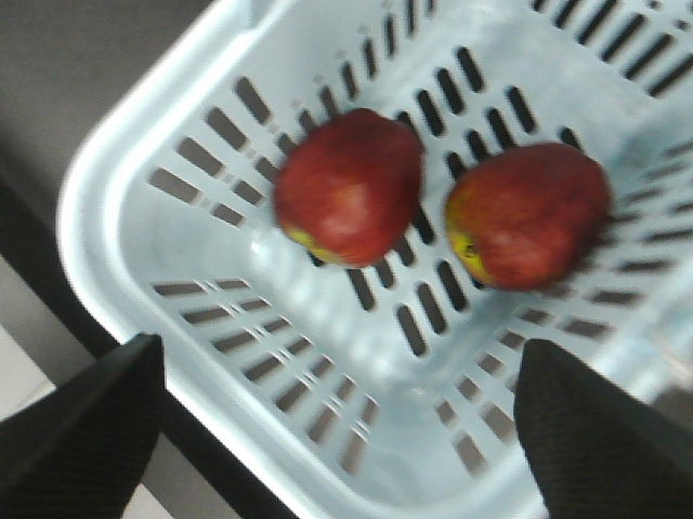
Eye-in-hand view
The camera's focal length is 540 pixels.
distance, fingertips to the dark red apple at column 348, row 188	149 mm.
